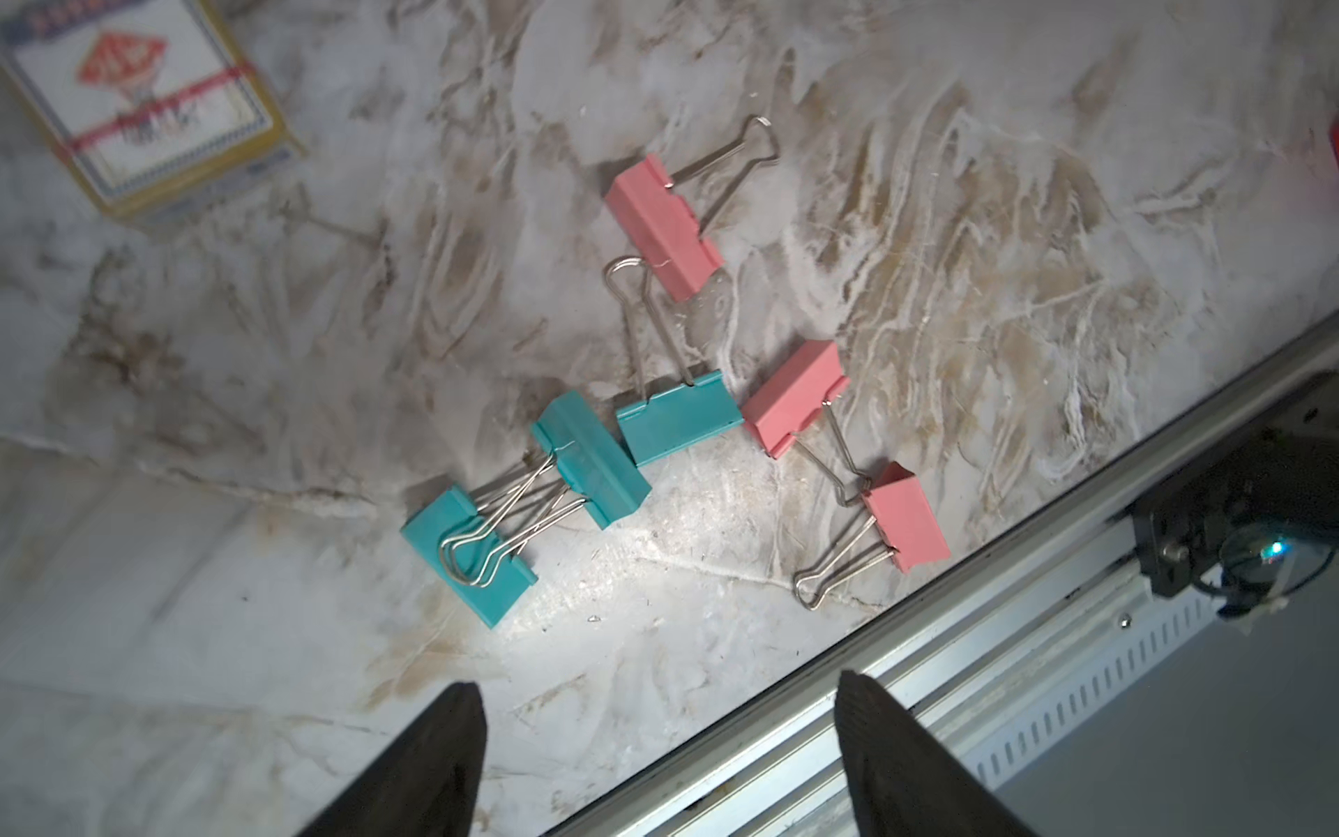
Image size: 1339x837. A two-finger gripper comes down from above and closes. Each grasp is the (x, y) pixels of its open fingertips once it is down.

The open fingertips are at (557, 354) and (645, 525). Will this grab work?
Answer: Yes

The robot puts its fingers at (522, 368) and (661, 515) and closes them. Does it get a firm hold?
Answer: Yes

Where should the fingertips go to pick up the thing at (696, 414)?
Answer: [[621, 361], [631, 550]]

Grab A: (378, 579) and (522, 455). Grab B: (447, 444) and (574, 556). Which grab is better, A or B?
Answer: A

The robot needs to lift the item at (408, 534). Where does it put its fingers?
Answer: [[428, 588], [533, 500]]

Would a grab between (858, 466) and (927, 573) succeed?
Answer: Yes

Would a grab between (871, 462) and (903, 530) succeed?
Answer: No

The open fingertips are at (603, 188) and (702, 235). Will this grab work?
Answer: No

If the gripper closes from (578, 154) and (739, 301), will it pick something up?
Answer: Yes

